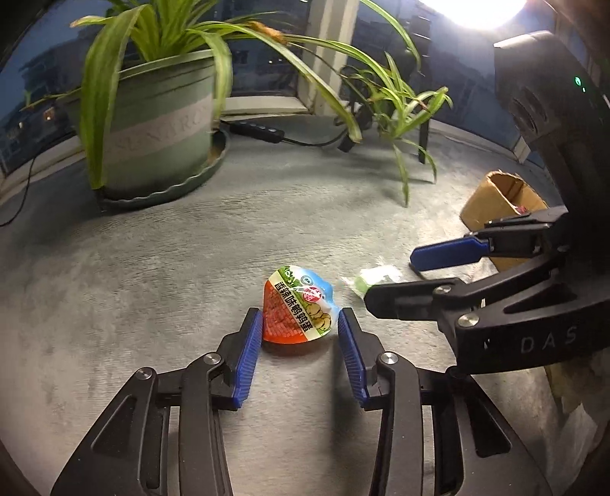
dist the large potted plant at pixel 156,118 to the surface at 462,190 ... 14.0in
camera range to the large potted plant at pixel 156,118 ... 4.7in
estimated depth of the grey carpet at pixel 191,267 ... 5.5in
more distant of the surface at 325,295 / the surface at 248,207 ... the surface at 248,207
distant one of the surface at 324,342, the surface at 462,190 ... the surface at 462,190
the surface at 160,145 z distance from camera ... 5.4in
Euclidean the grey carpet at pixel 191,267–the surface at 288,365 ... 3.4in
the surface at 235,99/the surface at 288,365 closer to camera ... the surface at 288,365
